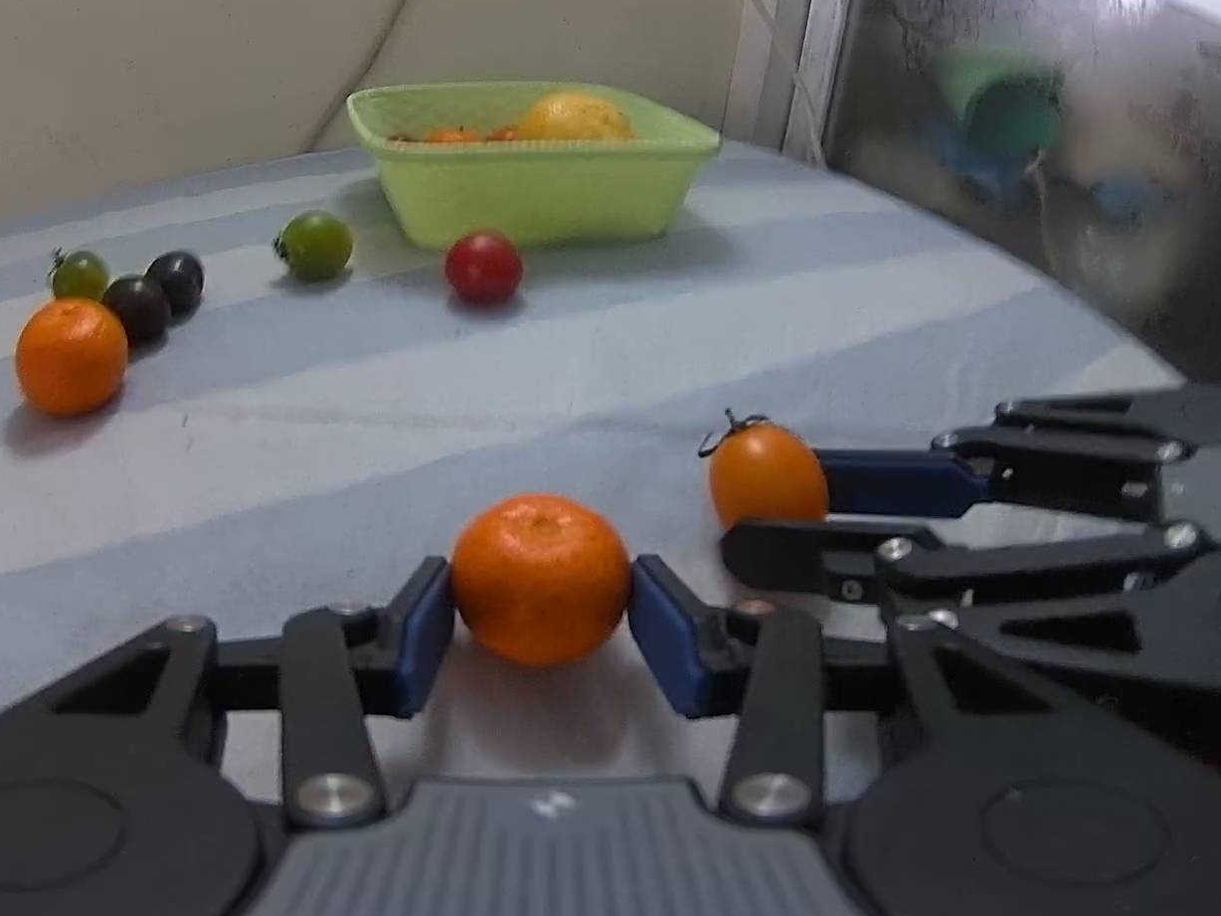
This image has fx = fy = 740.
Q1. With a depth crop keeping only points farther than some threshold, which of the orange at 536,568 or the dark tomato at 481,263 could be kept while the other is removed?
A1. the dark tomato

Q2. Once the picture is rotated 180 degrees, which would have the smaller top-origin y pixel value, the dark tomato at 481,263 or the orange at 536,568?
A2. the orange

